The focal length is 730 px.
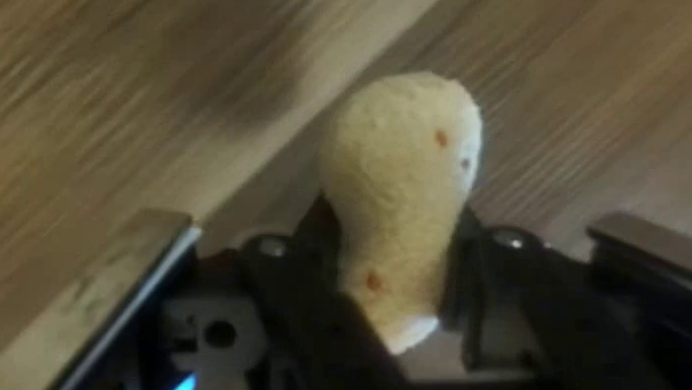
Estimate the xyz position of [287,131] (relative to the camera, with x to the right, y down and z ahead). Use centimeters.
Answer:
(-1.7, -1.8, 20.1)

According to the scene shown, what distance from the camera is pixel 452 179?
0.463ft

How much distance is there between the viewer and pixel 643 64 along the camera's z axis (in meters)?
0.24

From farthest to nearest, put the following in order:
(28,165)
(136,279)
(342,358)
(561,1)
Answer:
(561,1), (28,165), (136,279), (342,358)

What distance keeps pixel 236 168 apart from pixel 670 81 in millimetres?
147

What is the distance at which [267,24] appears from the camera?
183mm

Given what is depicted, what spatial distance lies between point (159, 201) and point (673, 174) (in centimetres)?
18.3

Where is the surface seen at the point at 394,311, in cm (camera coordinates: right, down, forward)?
(0.9, 2.2, 14.5)

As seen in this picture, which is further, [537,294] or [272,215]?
[272,215]

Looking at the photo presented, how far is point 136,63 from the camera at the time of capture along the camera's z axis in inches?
6.84

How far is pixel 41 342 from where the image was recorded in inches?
3.94

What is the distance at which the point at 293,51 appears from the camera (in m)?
0.19

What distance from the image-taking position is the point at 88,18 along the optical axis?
0.16 m

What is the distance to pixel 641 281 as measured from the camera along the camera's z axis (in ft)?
0.44

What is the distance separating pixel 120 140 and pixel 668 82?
0.18 m

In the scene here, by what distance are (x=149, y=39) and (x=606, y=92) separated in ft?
0.48

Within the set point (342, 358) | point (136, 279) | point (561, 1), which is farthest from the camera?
point (561, 1)

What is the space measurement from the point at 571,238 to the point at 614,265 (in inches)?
5.19

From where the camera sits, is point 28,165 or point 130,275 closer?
point 130,275

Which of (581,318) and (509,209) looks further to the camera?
(509,209)

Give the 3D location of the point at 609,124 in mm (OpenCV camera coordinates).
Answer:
(85, -24, 248)

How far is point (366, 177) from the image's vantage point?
0.14 metres

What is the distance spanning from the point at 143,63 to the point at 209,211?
0.05 metres
